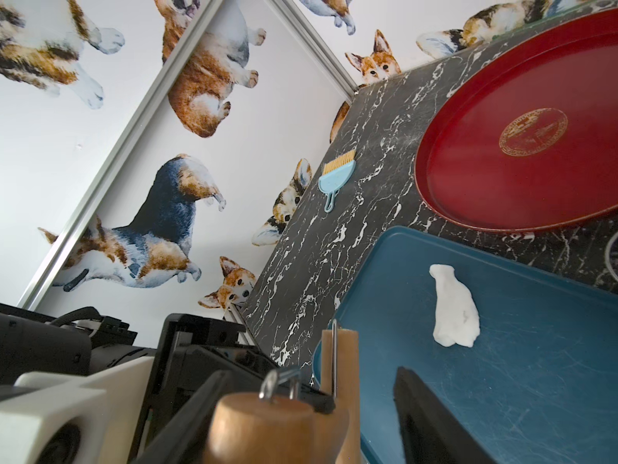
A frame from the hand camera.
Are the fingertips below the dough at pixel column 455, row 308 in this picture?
yes

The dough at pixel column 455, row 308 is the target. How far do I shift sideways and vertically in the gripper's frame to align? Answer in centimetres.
right 16.5 cm / down 12.1 cm

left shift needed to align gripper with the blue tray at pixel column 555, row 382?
no

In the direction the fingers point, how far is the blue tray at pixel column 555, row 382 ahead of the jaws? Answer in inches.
3.6 in

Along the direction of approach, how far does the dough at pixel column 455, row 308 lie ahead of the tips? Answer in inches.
6.9 in

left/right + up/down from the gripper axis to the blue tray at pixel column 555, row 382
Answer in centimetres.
right 21.4 cm / down 12.4 cm

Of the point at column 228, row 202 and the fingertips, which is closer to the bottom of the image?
the fingertips

